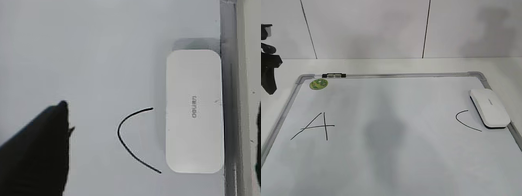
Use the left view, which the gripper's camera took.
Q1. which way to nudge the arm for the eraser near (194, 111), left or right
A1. right

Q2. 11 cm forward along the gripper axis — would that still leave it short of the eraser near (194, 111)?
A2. yes

